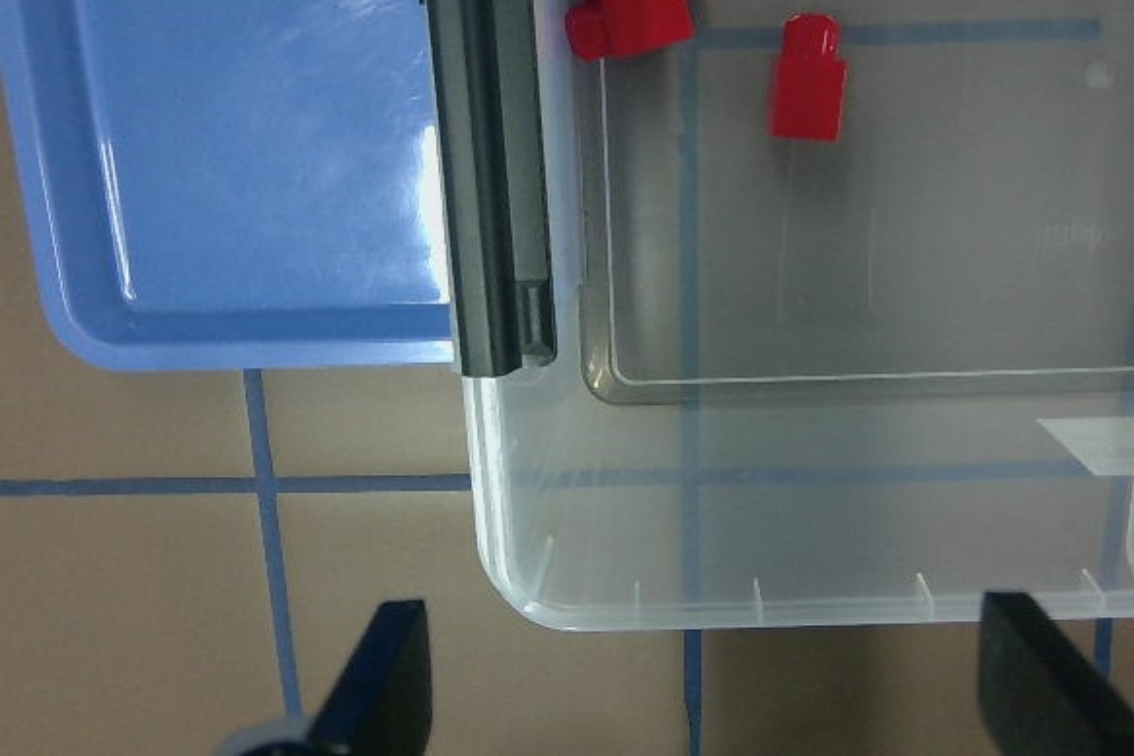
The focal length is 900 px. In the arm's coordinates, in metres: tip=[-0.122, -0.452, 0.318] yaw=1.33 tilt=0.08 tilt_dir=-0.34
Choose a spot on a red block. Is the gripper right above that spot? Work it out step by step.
Red block: pixel (807, 98)
Where the gripper would land: (660, 284)
Error right in the picture: about 0.069 m
Error up in the picture: about 0.094 m
Picture right, in the arm's axes = (cos(yaw), sin(yaw)) = (cos(1.33), sin(1.33)) = (0.238, 0.971)
Picture up, in the arm's axes = (-sin(yaw), cos(yaw)) = (-0.971, 0.238)
Move = error right * picture right + error up * picture up = 0.069 * (0.238, 0.971) + 0.094 * (-0.971, 0.238) = (-0.075, 0.089) m
Target = tip + move = (-0.122, -0.452) + (-0.075, 0.089) = (-0.197, -0.363) m
Distance to move = sqrt((-0.075)^2 + 0.089^2) = 0.116 m
Lined up (within 0.02 m)? 0.116 >= 0.02, so no
